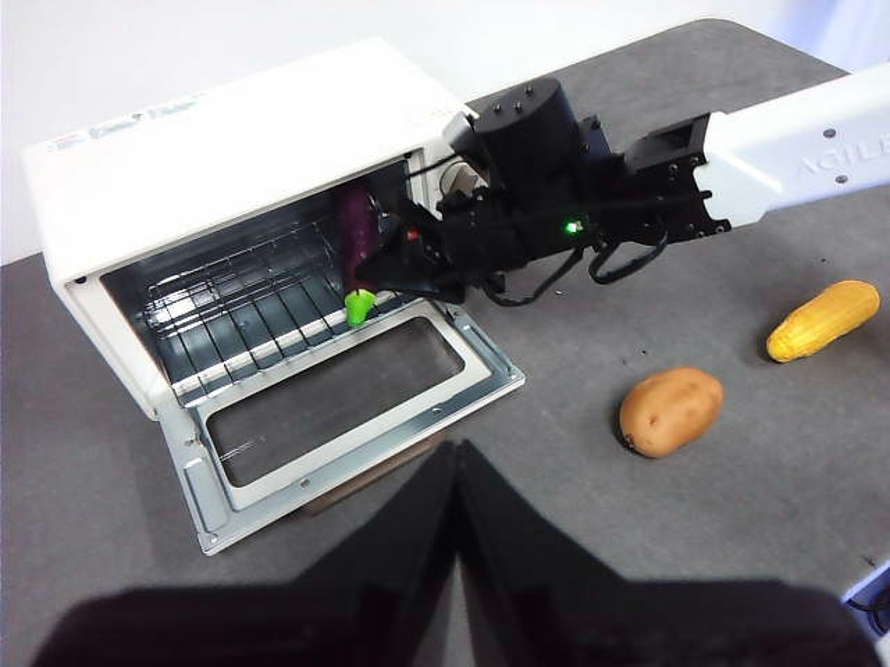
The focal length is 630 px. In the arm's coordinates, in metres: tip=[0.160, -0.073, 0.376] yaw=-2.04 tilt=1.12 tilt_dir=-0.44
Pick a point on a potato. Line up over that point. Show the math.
Potato: pixel (675, 403)
Spot straight below the gripper: below the picture
Gap right in the picture ≈ 0.158 m
Gap up in the picture ≈ 0.243 m
Picture right, in the arm's axes = (cos(yaw), sin(yaw)) = (cos(-2.04), sin(-2.04)) = (-0.452, -0.892)
Picture up, in the arm's axes = (-sin(yaw), cos(yaw)) = (0.892, -0.452)
Move = gap right × picture right + gap up × picture up = 0.158 × (-0.452, -0.892) + 0.243 × (0.892, -0.452) = (0.145, -0.251) m
Target = tip + move = (0.160, -0.073) + (0.145, -0.251) = (0.305, -0.324) m
Length of the move = √(0.145² + (-0.251)²) = 0.290 m
Already lined up (within 0.02 m)? 0.290 ≥ 0.02, so no
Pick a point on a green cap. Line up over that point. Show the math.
Green cap: pixel (359, 299)
Spot straight below the gripper: below the picture
Gap right in the picture ≈ -0.101 m
Gap up in the picture ≈ 0.334 m
Picture right, in the arm's axes = (cos(yaw), sin(yaw)) = (cos(-2.04), sin(-2.04)) = (-0.452, -0.892)
Picture up, in the arm's axes = (-sin(yaw), cos(yaw)) = (0.892, -0.452)
Move = gap right × picture right + gap up × picture up = -0.101 × (-0.452, -0.892) + 0.334 × (0.892, -0.452) = (0.344, -0.061) m
Target = tip + move = (0.160, -0.073) + (0.344, -0.061) = (0.504, -0.134) m
Length of the move = √(0.344² + (-0.061)²) = 0.349 m
Already lined up (within 0.02 m)? 0.349 ≥ 0.02, so no
